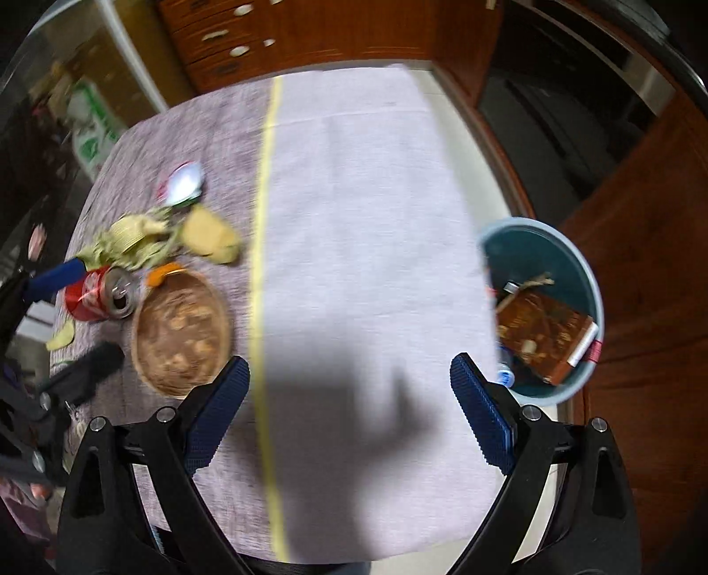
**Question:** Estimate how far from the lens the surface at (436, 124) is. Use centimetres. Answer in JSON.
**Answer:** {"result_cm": 28.2}

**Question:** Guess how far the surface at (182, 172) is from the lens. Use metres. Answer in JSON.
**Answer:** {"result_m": 0.257}

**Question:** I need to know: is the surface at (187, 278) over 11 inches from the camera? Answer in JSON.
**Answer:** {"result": false}

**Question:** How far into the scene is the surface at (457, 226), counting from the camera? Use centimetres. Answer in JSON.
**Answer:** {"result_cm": 23.4}

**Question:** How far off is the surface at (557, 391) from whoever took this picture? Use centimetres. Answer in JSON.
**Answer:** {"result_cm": 23.2}

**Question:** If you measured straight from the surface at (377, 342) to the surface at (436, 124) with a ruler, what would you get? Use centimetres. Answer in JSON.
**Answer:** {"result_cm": 26.9}

